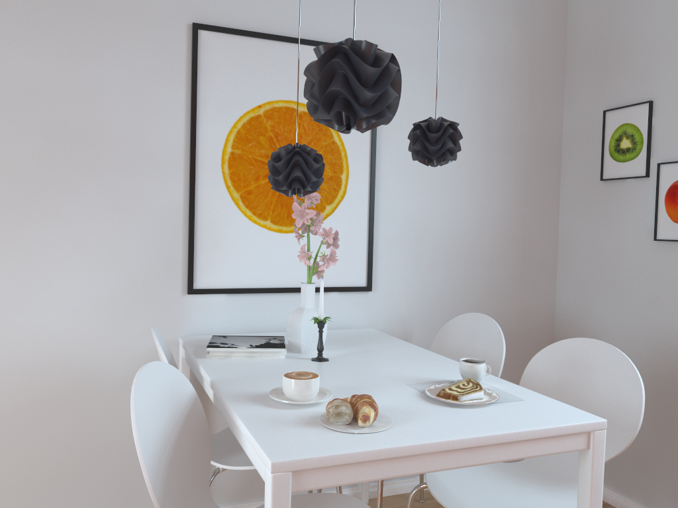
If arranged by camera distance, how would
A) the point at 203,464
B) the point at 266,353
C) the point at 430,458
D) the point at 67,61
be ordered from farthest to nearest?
the point at 67,61 → the point at 266,353 → the point at 203,464 → the point at 430,458

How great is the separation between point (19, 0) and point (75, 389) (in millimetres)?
1409

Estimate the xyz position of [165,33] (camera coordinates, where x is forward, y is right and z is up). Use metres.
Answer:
(2.24, -0.59, 0.82)

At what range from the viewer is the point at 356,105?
5.51ft

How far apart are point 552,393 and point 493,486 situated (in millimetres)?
399

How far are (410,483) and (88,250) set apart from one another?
175 centimetres

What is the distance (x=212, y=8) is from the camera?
2300 millimetres

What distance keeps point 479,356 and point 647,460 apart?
2.91 ft

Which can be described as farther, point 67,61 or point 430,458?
point 67,61

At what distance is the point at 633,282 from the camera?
255 centimetres

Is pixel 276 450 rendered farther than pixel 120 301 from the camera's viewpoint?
No

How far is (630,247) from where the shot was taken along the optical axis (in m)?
2.57

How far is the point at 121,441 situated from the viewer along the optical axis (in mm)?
2246

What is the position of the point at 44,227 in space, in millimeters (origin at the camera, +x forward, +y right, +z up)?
(2116, -1000, 73)

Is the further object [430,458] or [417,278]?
[417,278]

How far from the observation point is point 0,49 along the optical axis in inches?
80.4

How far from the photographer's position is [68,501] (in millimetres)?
2186

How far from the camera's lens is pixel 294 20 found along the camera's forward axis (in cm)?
242

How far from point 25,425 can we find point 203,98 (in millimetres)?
1380

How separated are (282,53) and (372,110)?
0.85 metres

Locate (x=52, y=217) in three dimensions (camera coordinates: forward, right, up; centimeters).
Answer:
(213, -97, 11)

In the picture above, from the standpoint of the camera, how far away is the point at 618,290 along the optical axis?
2.63 meters

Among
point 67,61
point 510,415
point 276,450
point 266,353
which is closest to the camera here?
point 276,450
